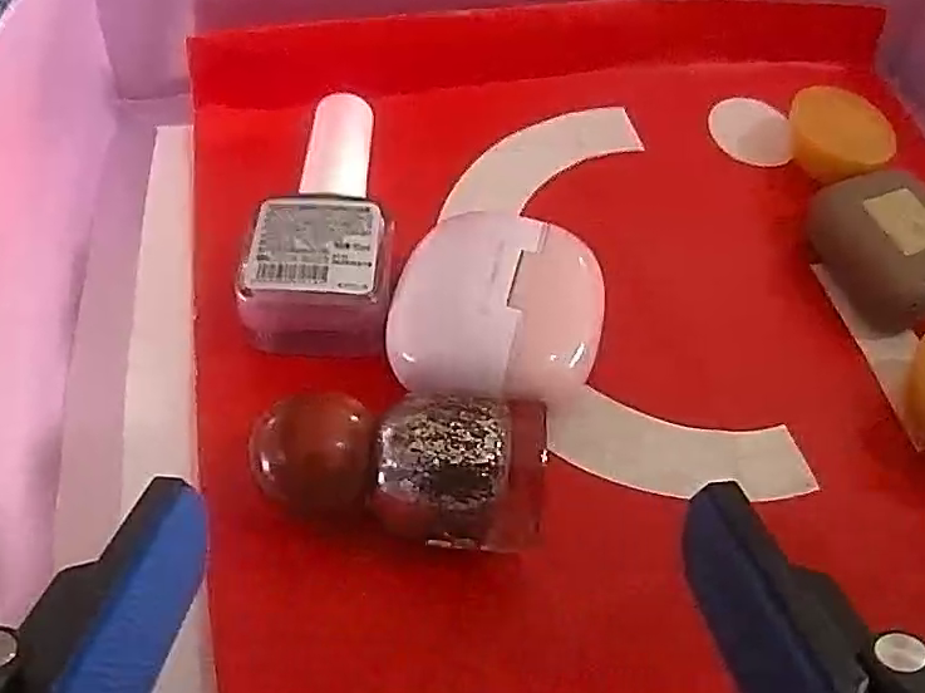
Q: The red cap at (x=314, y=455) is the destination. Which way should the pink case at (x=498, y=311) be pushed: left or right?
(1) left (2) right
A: (1)
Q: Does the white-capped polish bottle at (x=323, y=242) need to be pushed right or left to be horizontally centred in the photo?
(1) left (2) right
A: (2)
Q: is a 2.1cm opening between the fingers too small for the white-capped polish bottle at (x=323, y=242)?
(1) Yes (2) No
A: (1)
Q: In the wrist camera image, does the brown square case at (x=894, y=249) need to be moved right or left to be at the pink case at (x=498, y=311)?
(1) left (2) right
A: (1)
